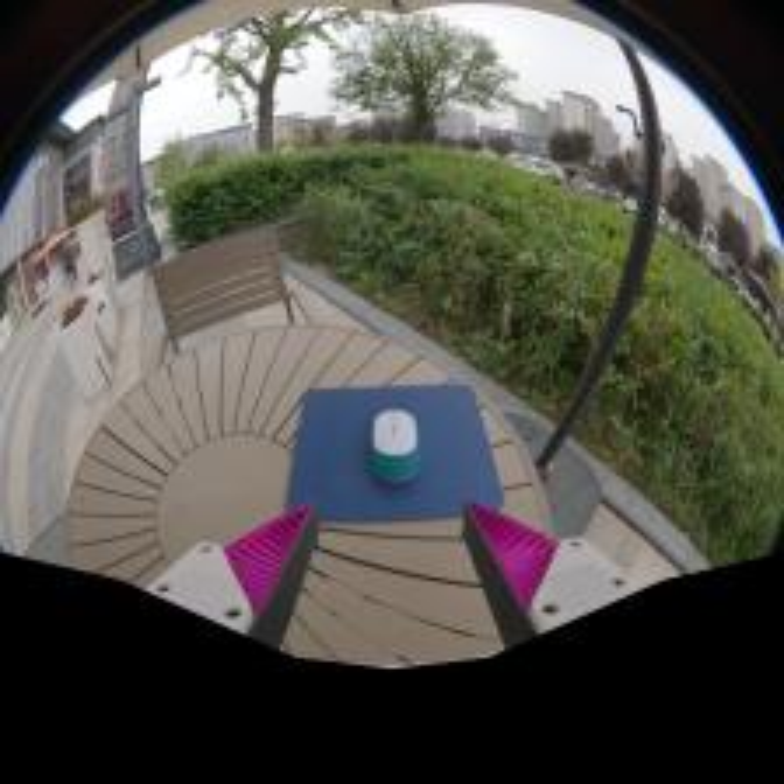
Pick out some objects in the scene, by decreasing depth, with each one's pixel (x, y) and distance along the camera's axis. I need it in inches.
- brown slatted chair: [236, 274], 34.5 in
- blue mouse pad: [330, 460], 14.6 in
- teal and white mouse: [393, 435], 14.3 in

